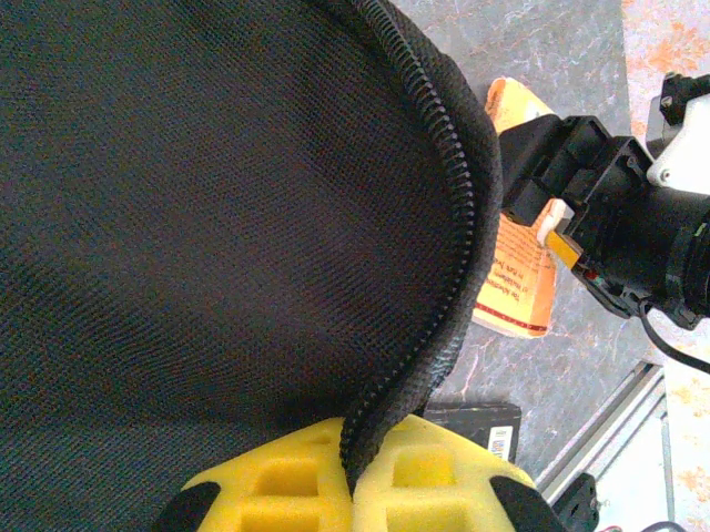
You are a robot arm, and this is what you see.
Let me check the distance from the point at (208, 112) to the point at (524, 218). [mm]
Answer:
~189 mm
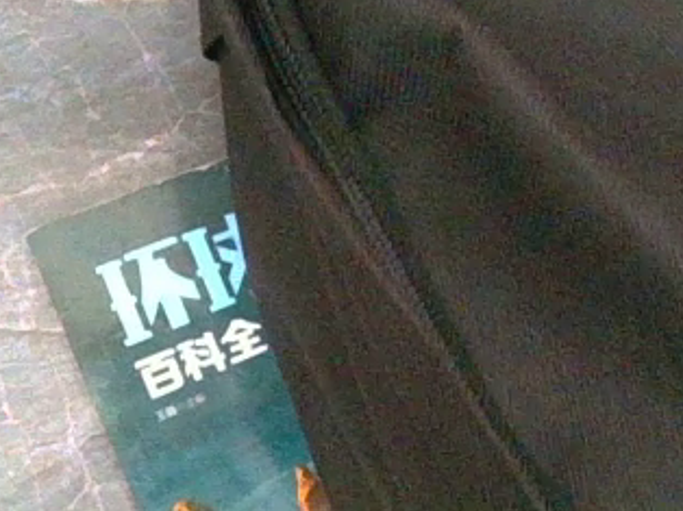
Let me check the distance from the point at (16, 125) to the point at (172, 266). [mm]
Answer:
~63 mm
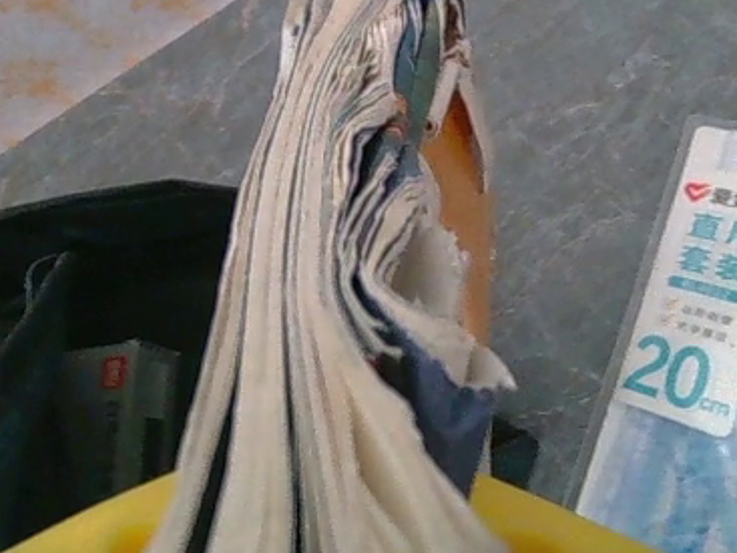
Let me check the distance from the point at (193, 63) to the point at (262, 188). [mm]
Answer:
~513 mm
